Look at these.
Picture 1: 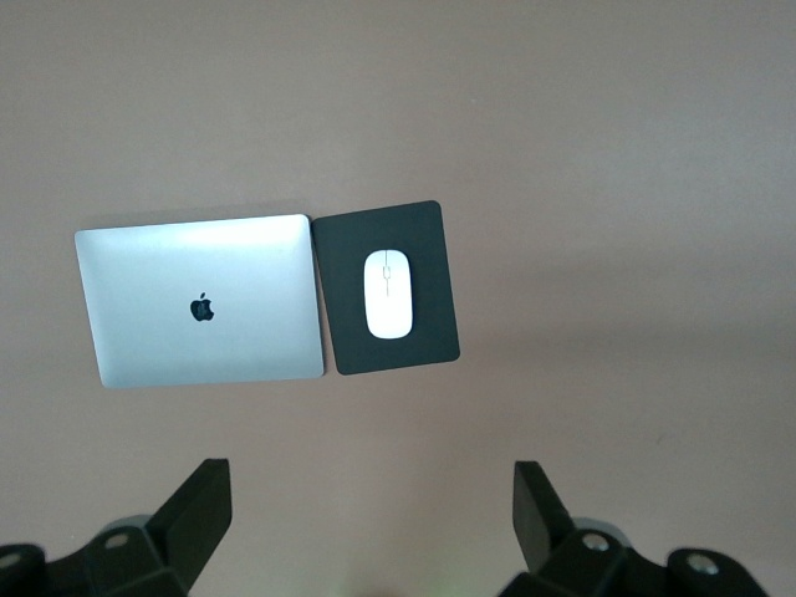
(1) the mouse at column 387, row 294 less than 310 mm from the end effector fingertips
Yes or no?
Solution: no
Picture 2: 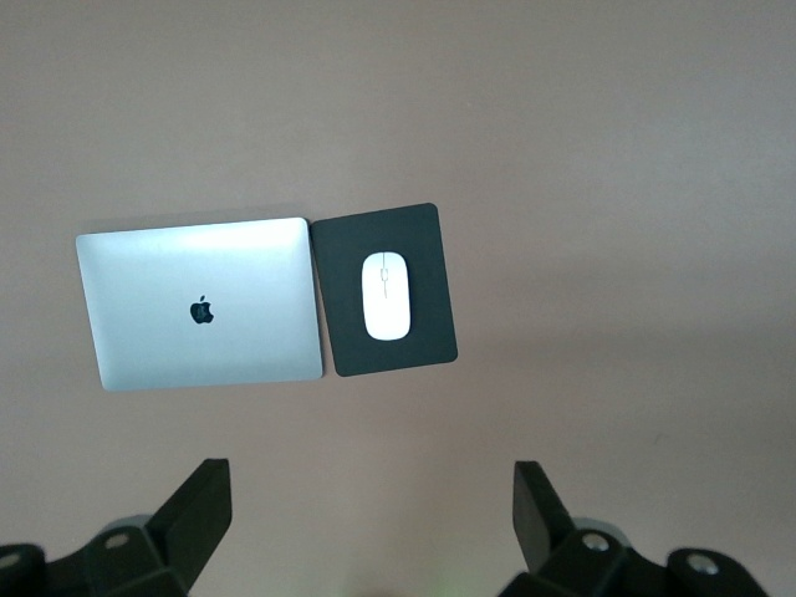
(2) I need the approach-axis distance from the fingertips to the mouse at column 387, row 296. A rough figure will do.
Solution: ~449 mm
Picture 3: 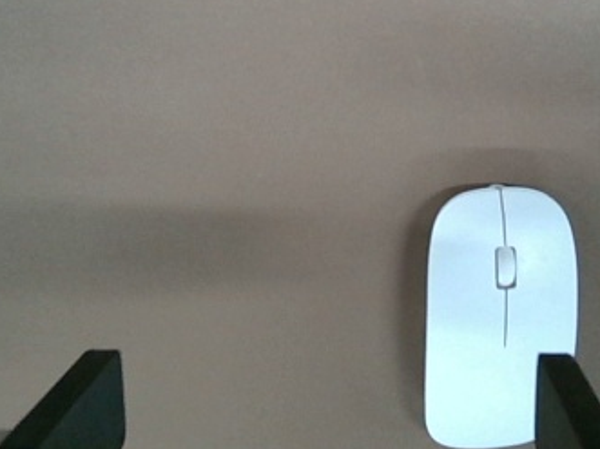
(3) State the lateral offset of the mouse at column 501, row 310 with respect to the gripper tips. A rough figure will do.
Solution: right: 57 mm
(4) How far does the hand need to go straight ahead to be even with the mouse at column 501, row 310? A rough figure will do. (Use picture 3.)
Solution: ~93 mm
